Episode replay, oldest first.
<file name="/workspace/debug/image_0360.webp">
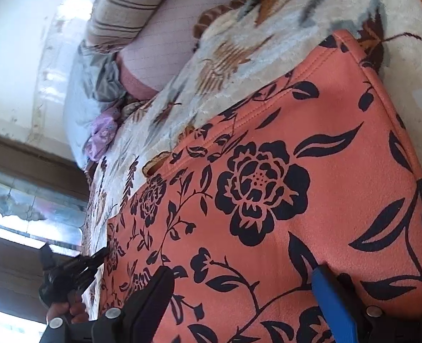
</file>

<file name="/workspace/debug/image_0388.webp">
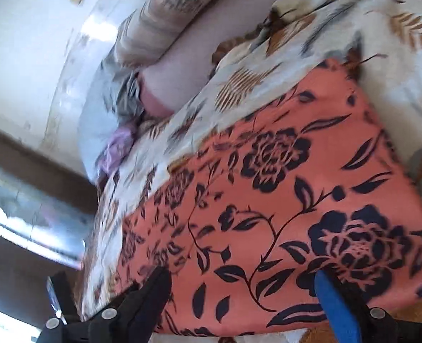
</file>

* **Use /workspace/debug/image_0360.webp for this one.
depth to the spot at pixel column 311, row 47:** 18 cm
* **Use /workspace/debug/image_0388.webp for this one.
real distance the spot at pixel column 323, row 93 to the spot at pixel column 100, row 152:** 98 cm
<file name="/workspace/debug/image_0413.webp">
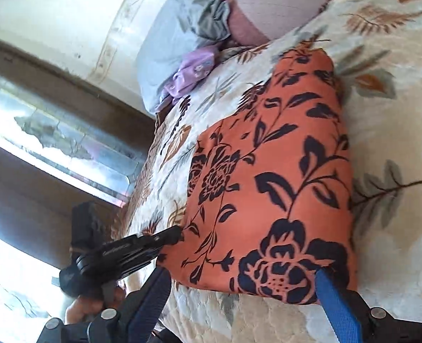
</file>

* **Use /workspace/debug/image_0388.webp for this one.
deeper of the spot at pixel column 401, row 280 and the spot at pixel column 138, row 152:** the spot at pixel column 138, row 152
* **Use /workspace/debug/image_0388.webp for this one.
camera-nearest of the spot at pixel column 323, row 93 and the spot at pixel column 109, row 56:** the spot at pixel column 323, row 93
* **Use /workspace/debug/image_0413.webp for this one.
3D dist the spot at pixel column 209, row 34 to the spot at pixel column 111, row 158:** 80 cm
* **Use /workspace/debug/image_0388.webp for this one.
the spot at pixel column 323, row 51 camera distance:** 26 cm
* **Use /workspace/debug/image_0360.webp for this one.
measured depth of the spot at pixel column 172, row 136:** 35 cm
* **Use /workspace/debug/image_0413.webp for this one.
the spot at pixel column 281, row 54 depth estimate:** 40 cm
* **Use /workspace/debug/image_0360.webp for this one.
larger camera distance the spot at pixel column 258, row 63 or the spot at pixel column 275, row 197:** the spot at pixel column 258, row 63
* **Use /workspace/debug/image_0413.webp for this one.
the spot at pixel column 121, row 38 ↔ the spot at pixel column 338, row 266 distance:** 128 cm
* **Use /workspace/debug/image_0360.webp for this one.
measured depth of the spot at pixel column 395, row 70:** 11 cm
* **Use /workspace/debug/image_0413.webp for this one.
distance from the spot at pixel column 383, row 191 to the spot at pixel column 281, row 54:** 38 cm
